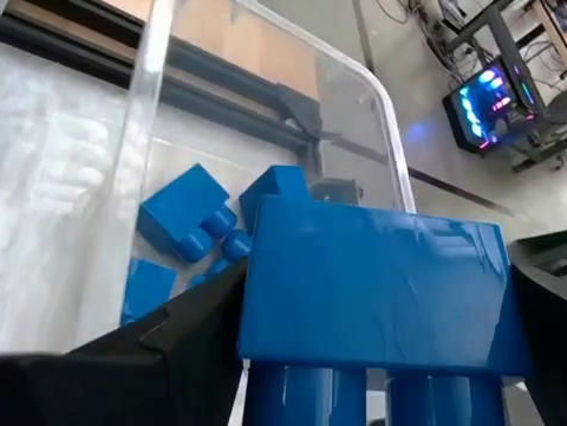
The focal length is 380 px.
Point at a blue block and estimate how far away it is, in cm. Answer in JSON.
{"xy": [382, 291], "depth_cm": 8.4}
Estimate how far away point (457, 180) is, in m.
2.582
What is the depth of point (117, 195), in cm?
16.8
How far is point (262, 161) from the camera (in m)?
0.406
